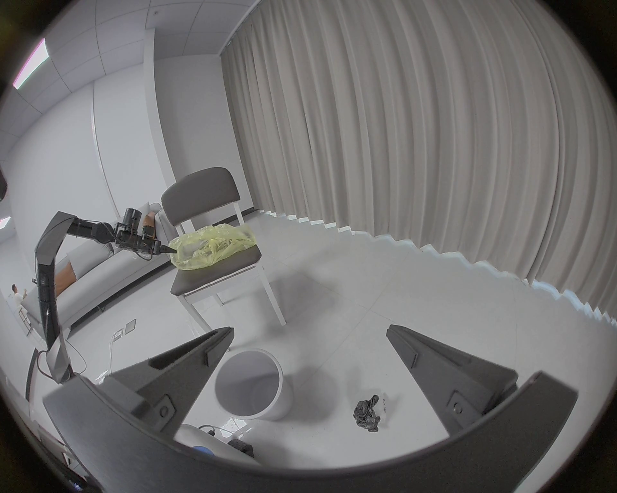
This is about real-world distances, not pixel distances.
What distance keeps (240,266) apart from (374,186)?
1099 millimetres

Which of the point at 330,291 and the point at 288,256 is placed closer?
the point at 330,291

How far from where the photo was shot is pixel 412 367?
0.065 m

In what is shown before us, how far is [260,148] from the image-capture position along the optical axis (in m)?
1.972

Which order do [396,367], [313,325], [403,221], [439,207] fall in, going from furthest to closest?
1. [403,221]
2. [439,207]
3. [313,325]
4. [396,367]

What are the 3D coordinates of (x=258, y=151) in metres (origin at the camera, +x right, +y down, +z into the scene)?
(-0.678, -1.307, 2.025)

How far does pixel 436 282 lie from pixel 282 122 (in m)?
1.987

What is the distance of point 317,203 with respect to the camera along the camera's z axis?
70.81 inches

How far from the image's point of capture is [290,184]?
1.866 metres

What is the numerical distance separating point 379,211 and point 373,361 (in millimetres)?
1071

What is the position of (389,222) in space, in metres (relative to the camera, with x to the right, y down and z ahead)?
(0.676, -0.204, 1.294)

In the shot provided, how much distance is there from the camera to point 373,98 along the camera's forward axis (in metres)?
0.855

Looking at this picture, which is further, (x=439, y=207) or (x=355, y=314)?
(x=439, y=207)

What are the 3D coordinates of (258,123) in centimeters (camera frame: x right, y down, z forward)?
(-62.4, -154.9, 174.5)

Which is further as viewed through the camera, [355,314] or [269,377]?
[355,314]

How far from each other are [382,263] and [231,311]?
104.0 cm

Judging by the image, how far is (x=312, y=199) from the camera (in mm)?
1790

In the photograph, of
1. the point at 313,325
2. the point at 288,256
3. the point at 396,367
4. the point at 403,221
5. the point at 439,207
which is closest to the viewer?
the point at 396,367

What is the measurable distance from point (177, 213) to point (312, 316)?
2.839 feet

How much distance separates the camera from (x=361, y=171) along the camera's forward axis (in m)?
1.230

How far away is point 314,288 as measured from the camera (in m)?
1.021

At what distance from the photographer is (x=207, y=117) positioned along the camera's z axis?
1.883 metres

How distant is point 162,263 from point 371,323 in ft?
6.722
